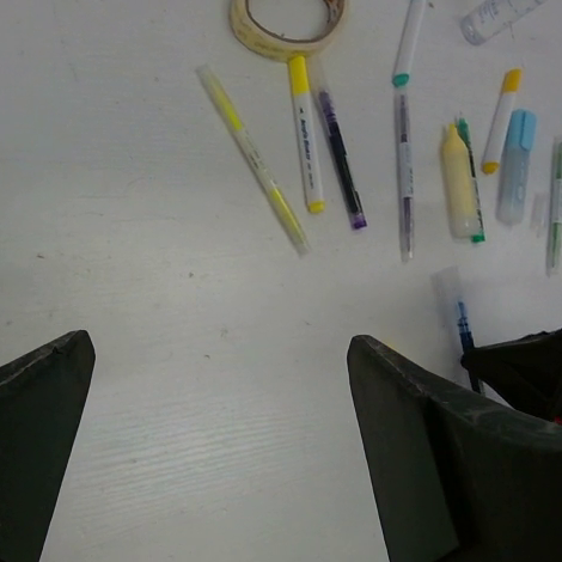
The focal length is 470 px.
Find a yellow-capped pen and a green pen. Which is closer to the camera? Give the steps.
Yellow-capped pen: at (298, 66), depth ≈ 36.0 cm
Green pen: at (559, 148), depth ≈ 48.9 cm
Depths: 36.0 < 48.9
Closer to the camera: yellow-capped pen
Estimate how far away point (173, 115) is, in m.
0.324
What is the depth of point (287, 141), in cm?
35.8
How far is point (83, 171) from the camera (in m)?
0.296
